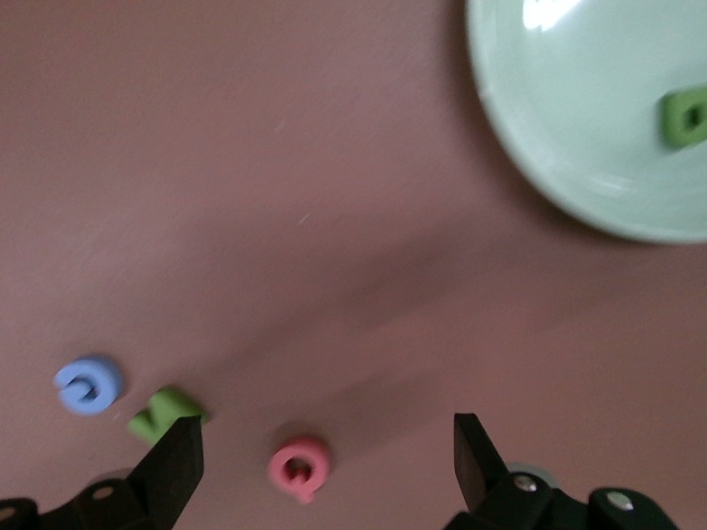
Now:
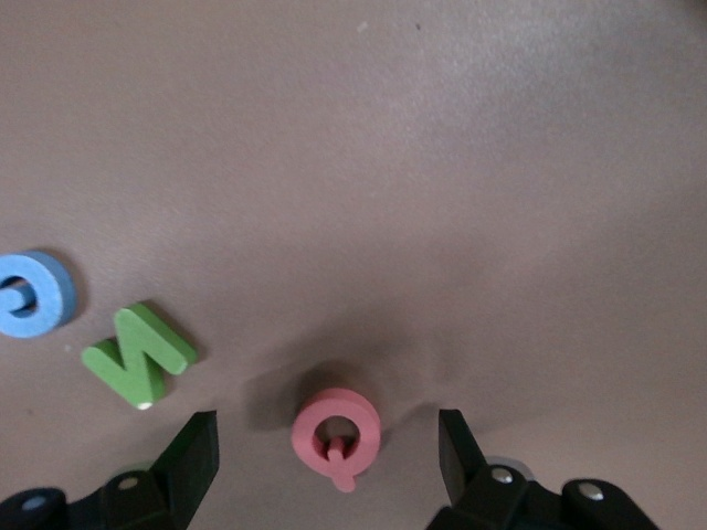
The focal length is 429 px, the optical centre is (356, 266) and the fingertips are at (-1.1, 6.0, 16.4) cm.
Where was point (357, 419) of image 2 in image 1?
[314, 456]
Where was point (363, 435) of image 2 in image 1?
[318, 466]
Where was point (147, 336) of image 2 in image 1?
[172, 407]
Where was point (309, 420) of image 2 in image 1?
[281, 458]
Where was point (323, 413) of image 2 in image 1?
[290, 454]
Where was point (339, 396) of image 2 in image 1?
[303, 442]
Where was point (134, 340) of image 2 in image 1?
[164, 411]
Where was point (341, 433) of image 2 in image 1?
[304, 464]
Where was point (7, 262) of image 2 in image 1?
[74, 366]
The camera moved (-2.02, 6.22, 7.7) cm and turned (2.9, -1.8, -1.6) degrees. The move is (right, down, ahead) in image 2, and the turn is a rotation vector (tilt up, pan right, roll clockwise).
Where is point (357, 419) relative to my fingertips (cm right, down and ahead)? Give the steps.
Match in image 1: (314, 456)
Lens distortion: small
Without the rotation = (314, 456) rotated by (-2.9, 1.8, 1.6) degrees = (321, 481)
Shift in y = 481 - 419 = 62 px
Pixels from centre = 481 - 266 = 215 px
Depth = (focal length * move down - pixels from centre * move ahead) / shift = (429 * 6.22 - 215 * 7.7) / 62 = (2668.38 - 1655.5) / 62 = 1012.88 / 62 = 16.3 cm
Right of the camera = (x - centre x) * depth / focal length = (357 - 356) * 16.3 / 429 = 0.0 cm
Down from the camera = (y - centre y) * depth / focal length = (419 - 266) * 16.3 / 429 = 5.8 cm
From the fingertips = (right, down, depth) - fingertips = (0.0, 5.8, 16.3) - (-1.1, 6.0, 16.4) = (1.1, -0.2, -0.1) cm
Would closing now pinch that exact spot? yes
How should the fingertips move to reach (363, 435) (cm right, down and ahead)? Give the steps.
Match in image 1: (318, 466)
Lens distortion: small
Without the rotation = (318, 466) rotated by (-2.9, 1.8, 1.6) degrees = (325, 492)
Shift in y = 492 - 435 = 57 px
Pixels from centre = 492 - 266 = 226 px
Depth = (focal length * move down - pixels from centre * move ahead) / shift = (429 * 6.22 - 226 * 7.7) / 57 = (2668.38 - 1740.2) / 57 = 928.18 / 57 = 16.3 cm
Right of the camera = (x - centre x) * depth / focal length = (363 - 356) * 16.3 / 429 = 0.3 cm
Down from the camera = (y - centre y) * depth / focal length = (435 - 266) * 16.3 / 429 = 6.4 cm
From the fingertips = (right, down, depth) - fingertips = (0.3, 6.4, 16.3) - (-1.1, 6.0, 16.4) = (1.4, 0.4, -0.1) cm
Would closing now pinch that exact spot? yes
